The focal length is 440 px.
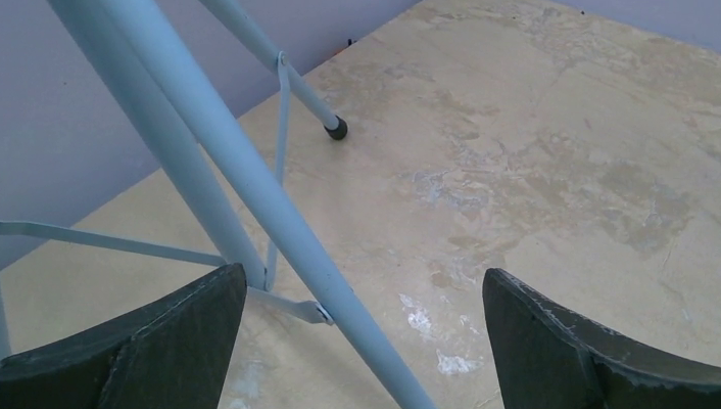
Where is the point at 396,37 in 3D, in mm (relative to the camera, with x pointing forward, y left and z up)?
(534, -45, 203)

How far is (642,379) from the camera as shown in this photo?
5.9cm

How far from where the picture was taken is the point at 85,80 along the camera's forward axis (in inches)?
14.30

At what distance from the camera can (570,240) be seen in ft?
1.077

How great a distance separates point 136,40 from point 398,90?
14.54 inches

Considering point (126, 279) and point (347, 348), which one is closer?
point (347, 348)

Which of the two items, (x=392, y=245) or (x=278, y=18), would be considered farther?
(x=278, y=18)

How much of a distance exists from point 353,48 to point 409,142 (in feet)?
0.584

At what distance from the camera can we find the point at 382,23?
577 mm

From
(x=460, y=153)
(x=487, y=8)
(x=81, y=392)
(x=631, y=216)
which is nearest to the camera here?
(x=81, y=392)

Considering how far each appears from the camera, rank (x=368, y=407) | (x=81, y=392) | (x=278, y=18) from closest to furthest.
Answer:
1. (x=81, y=392)
2. (x=368, y=407)
3. (x=278, y=18)

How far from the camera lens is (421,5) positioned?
575 mm

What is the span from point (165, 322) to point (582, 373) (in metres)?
0.084

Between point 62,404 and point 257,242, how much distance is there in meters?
0.293

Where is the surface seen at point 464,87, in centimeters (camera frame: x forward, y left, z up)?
(45.9, -11.0, 12.3)

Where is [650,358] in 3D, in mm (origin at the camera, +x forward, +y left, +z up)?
(73, -51, -27)

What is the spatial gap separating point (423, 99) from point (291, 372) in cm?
29.3

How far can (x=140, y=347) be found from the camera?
8.7cm

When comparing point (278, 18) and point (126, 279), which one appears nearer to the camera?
point (126, 279)

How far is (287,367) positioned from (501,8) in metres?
0.497

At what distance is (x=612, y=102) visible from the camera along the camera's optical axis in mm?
419

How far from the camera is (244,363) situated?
0.986 feet

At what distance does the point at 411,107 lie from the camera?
0.447m
